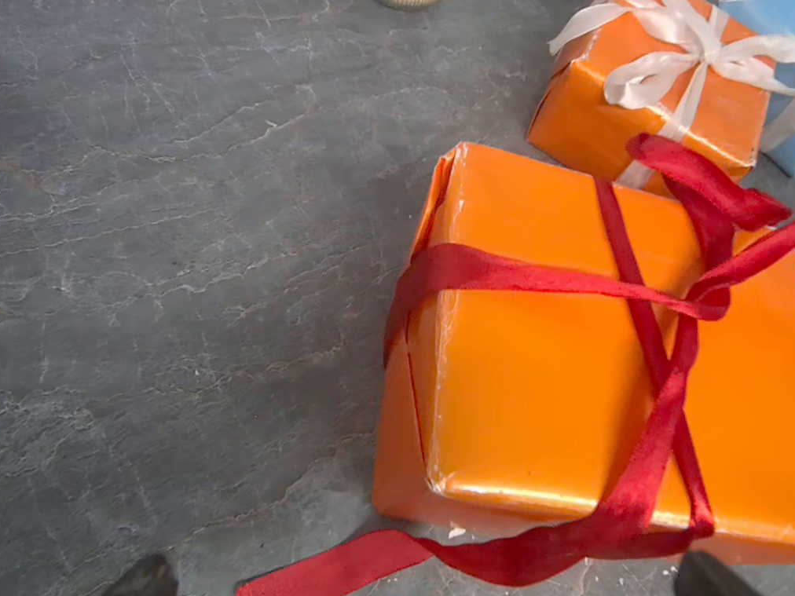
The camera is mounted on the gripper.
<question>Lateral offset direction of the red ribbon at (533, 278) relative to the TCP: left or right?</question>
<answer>right</answer>
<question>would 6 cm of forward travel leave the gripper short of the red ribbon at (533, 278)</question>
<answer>yes</answer>
